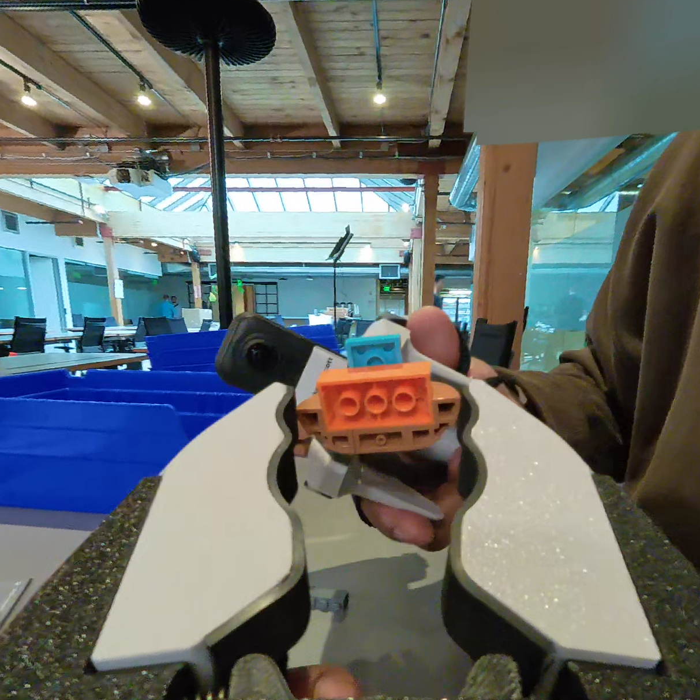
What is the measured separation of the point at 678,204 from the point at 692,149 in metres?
0.038

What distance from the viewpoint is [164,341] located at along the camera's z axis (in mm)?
852

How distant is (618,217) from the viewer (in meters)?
5.011

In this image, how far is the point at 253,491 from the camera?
0.282 feet

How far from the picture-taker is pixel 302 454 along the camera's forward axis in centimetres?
19.7

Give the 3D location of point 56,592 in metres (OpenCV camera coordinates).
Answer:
(-0.044, 0.037, 0.067)

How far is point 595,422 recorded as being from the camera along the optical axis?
12.87 inches

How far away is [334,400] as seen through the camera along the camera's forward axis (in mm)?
132

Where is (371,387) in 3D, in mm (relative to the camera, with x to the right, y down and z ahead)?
(7, 13, 130)

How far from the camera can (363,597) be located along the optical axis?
266 millimetres

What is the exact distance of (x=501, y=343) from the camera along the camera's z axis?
1.074 meters

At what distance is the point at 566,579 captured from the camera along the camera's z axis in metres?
0.064

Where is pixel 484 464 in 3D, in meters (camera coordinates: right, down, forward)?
(0.027, 0.024, 0.090)
